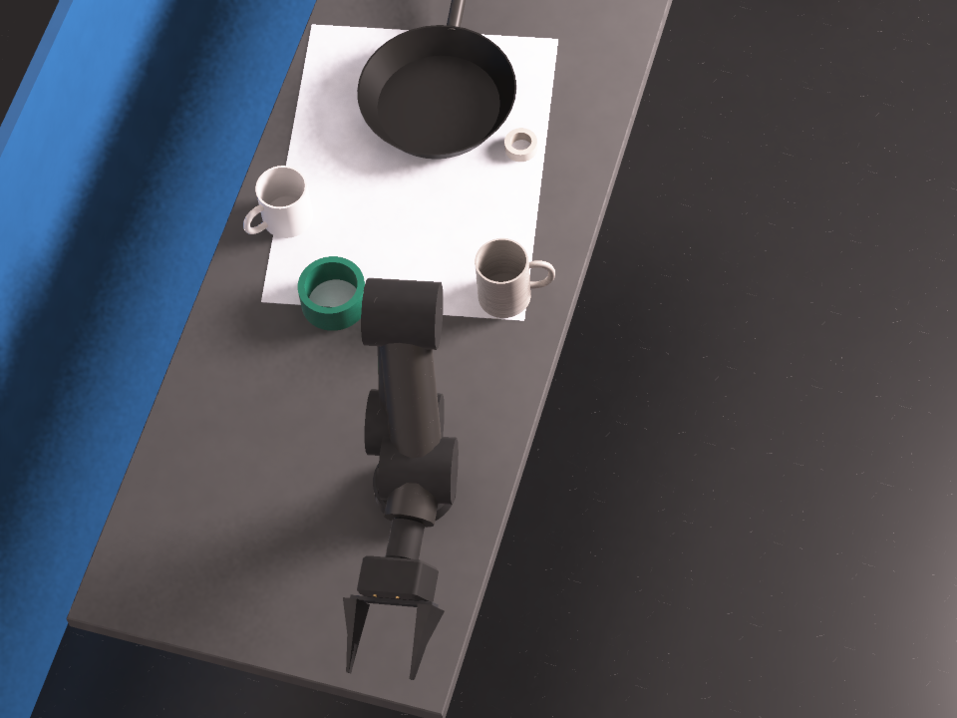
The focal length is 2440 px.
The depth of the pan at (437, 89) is 3.71 meters.
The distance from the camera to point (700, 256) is 4.55 meters.
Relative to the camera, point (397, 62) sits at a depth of 3.72 meters.
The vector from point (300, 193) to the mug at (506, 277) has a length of 0.34 meters.
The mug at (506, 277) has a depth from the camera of 3.53 meters.
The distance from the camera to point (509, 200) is 3.60 meters.
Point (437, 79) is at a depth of 3.72 meters.
